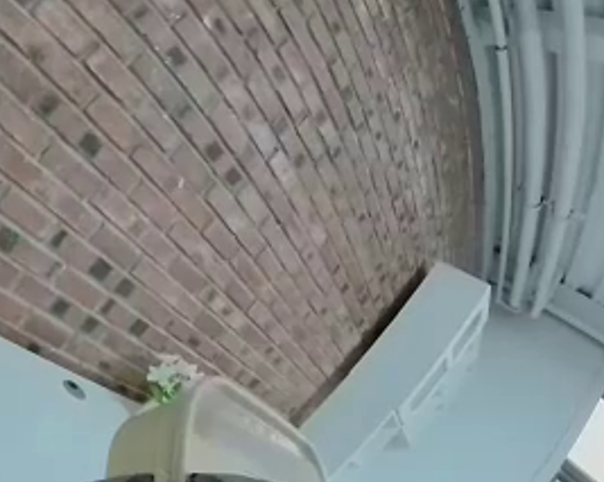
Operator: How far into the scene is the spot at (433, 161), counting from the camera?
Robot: About 1429 millimetres from the camera.
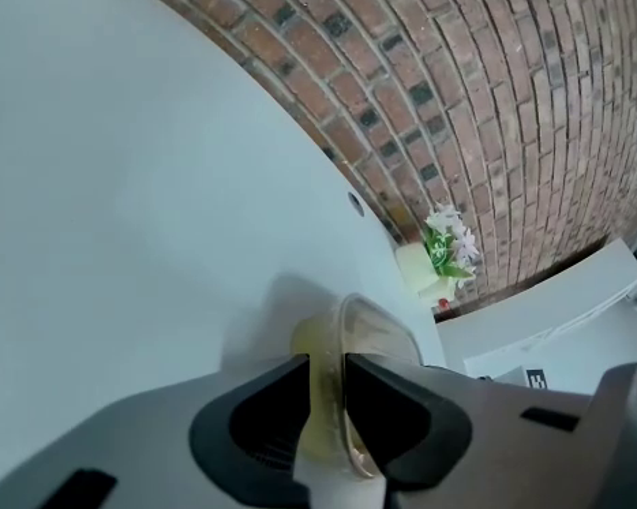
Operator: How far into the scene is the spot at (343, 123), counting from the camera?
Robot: About 366 millimetres from the camera.
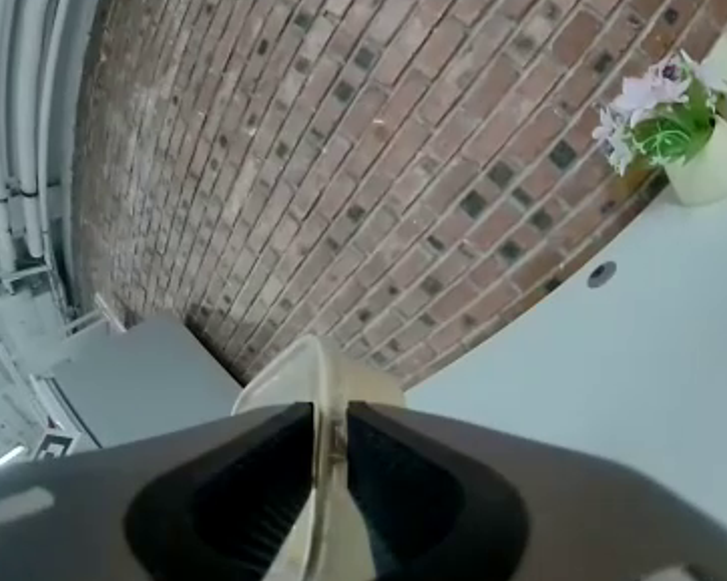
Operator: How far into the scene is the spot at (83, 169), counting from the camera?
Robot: About 1043 millimetres from the camera.
